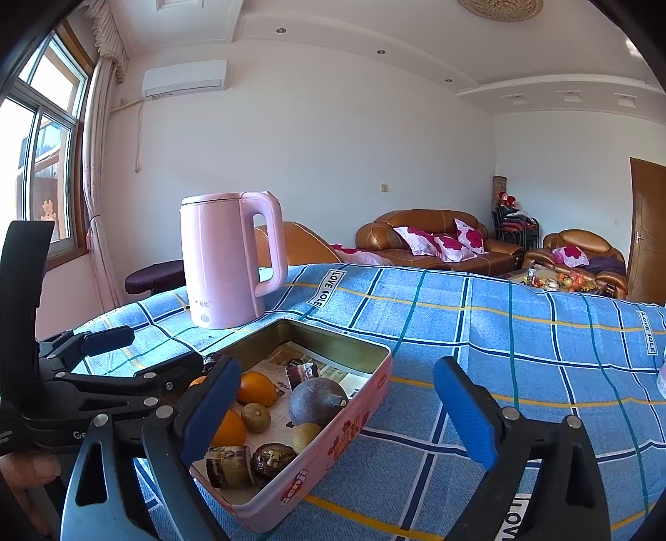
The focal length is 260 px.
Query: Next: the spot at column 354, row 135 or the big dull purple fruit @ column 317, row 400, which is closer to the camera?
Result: The big dull purple fruit @ column 317, row 400 is nearer the lens.
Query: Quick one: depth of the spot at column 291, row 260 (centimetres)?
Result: About 116.4 cm from the camera.
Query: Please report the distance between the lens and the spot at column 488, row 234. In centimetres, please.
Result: Close to 355.1 cm.
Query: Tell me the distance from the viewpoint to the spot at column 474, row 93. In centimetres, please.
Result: Somewhere near 263.6 cm.
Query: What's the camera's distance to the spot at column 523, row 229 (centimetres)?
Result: Maybe 288.2 cm.
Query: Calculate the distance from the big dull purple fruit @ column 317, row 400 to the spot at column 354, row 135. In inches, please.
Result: Roughly 109.7 in.
